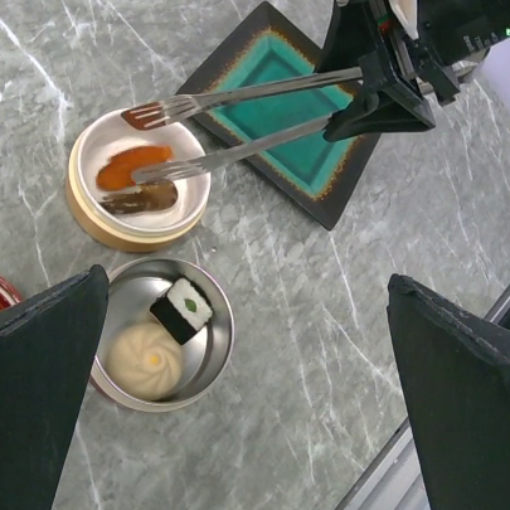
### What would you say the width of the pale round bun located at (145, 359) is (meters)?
0.056 meters

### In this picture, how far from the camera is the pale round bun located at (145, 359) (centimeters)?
35.9 centimeters

